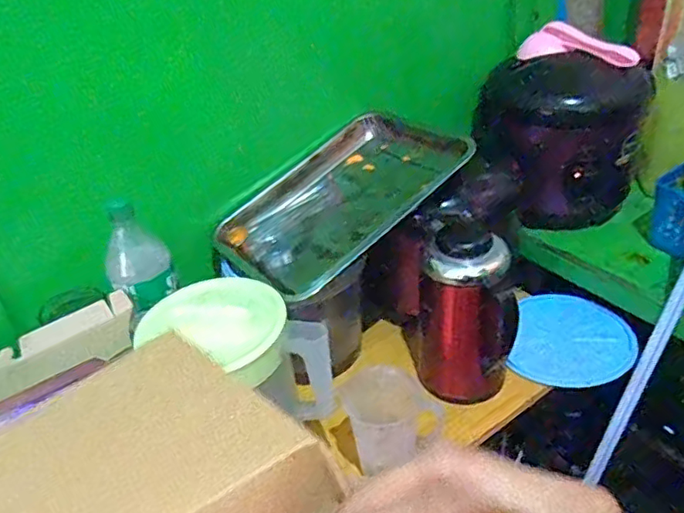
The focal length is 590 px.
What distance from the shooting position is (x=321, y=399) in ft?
2.186

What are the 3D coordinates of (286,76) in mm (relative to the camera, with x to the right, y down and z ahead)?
(-86, -277, 905)

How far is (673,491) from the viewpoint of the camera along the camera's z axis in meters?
1.342

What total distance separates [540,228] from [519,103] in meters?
0.209

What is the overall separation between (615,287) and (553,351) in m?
0.156

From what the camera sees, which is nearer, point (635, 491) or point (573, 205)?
point (573, 205)

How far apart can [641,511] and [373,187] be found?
1.101 metres

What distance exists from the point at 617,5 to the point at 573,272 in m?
0.689

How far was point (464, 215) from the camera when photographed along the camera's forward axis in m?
0.845

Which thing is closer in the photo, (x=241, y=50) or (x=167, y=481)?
(x=167, y=481)

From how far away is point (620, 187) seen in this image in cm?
94.0

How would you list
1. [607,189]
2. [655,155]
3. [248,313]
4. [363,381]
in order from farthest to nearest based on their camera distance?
[655,155]
[607,189]
[363,381]
[248,313]

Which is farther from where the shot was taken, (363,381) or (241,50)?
(241,50)

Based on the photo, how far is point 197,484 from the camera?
0.185m

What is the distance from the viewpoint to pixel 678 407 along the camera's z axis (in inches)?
47.81

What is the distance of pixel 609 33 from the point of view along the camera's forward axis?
133.8 cm

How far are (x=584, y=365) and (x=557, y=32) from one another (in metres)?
0.549

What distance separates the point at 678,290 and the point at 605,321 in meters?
0.129

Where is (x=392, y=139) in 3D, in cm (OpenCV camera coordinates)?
(8.1, -18.7, 94.4)

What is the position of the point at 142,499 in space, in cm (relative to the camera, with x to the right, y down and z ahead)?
(-6.1, 7.4, 18.0)

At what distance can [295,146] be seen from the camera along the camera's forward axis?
944mm

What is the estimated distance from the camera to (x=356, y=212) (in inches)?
32.95

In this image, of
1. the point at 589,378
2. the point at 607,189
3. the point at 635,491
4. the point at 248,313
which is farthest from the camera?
the point at 635,491
